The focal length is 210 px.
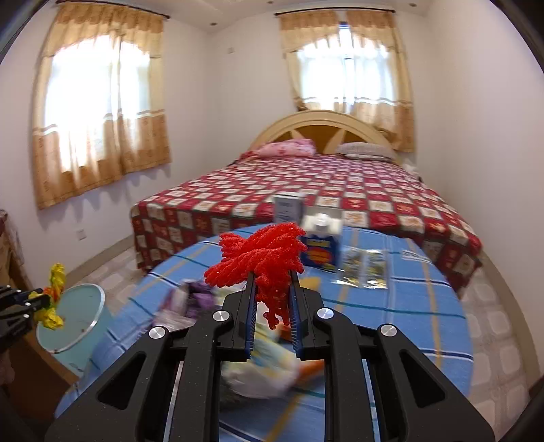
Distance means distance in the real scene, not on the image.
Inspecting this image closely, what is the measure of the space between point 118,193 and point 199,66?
2080 millimetres

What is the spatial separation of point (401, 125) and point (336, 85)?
2.986 feet

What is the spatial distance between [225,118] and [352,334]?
3.138 m

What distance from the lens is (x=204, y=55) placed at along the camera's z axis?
2.246m

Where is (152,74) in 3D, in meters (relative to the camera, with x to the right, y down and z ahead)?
(-1.239, -1.581, 1.560)

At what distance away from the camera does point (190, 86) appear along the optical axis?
2205mm

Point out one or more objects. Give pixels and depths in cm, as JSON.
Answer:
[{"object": "table", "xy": [408, 306], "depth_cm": 25.3}]

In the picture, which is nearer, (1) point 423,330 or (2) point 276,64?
(1) point 423,330

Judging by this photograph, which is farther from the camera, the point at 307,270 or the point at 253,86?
the point at 253,86

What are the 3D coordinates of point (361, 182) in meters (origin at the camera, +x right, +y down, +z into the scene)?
(0.498, -0.220, 1.042)

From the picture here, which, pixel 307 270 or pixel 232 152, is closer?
pixel 307 270

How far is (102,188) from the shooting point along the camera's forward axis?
143.5cm

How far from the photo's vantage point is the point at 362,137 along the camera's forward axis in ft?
6.971

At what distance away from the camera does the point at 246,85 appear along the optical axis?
2428mm

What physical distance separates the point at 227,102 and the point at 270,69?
0.777 metres

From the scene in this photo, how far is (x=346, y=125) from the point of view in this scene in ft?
7.094

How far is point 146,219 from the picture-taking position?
1.016m

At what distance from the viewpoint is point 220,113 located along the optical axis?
2.716 m
